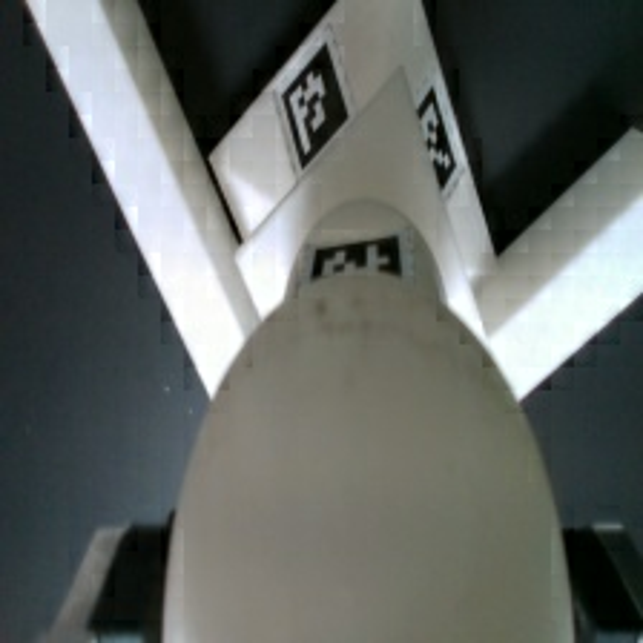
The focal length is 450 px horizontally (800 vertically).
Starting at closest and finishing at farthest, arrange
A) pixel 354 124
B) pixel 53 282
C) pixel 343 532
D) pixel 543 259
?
pixel 343 532 → pixel 354 124 → pixel 543 259 → pixel 53 282

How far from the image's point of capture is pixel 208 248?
0.168 meters

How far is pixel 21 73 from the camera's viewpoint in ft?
0.598

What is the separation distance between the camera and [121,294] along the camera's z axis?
0.203 meters

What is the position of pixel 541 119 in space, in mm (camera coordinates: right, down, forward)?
(87, -45, 184)

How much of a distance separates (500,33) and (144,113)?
13.3 centimetres

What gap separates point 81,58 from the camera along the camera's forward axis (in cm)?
15.2

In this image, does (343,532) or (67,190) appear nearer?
(343,532)

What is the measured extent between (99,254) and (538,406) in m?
0.203

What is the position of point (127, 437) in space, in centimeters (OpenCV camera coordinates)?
(-9.5, 3.3, 21.8)

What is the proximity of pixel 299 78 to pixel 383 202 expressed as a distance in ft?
0.204

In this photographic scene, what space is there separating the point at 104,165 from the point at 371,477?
13.5 centimetres

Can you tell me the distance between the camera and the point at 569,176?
0.189 meters

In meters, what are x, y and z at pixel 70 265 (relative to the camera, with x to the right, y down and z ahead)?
(-0.112, -0.013, 0.200)

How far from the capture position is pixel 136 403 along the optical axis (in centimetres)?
21.4

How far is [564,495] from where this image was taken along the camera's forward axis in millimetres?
225

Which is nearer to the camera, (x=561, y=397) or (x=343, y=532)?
(x=343, y=532)

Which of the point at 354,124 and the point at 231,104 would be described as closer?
the point at 354,124

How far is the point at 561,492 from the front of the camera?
22.5 cm

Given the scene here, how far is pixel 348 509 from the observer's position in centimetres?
6.1

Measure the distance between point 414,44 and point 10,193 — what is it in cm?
17.1

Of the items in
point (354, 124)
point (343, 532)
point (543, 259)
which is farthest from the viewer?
point (543, 259)
